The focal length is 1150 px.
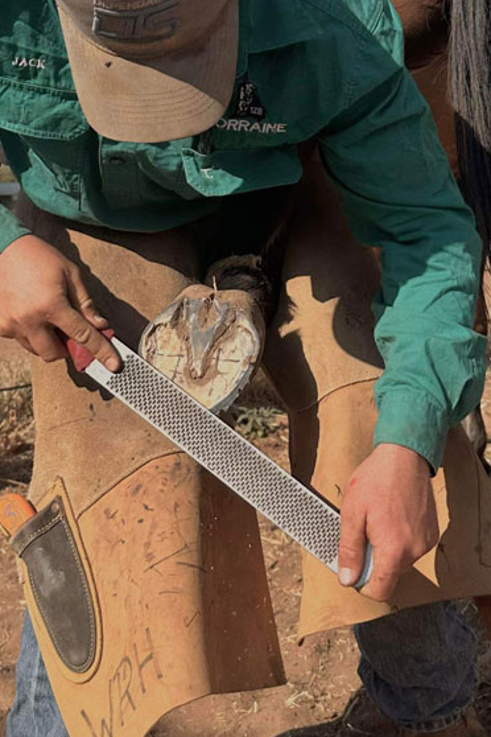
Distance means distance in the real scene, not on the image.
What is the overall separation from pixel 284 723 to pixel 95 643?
790 mm

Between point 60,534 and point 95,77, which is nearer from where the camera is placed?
point 95,77

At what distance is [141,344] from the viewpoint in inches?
68.3

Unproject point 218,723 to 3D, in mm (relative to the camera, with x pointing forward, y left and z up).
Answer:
(2382, 51, -694)

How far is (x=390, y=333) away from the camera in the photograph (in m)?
1.67

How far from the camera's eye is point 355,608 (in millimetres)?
1693

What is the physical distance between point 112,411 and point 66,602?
0.28 metres

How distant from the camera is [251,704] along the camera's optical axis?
2.44 metres

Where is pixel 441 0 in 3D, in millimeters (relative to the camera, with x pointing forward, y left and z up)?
(2456, -431, 807)

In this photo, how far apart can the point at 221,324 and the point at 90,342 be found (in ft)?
0.71

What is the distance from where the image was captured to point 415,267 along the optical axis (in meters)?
1.69

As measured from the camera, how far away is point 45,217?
1.89 meters

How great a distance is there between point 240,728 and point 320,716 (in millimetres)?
157

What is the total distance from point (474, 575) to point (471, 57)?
1.08m

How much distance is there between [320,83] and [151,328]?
0.44m

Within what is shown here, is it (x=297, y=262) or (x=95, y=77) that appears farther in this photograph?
(x=297, y=262)

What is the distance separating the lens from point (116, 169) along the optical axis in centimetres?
170

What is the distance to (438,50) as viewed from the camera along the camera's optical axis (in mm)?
2592

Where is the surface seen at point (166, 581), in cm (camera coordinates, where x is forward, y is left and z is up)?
(169, 11, -30)

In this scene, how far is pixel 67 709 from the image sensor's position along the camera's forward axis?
170 centimetres

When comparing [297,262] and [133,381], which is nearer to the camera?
[133,381]
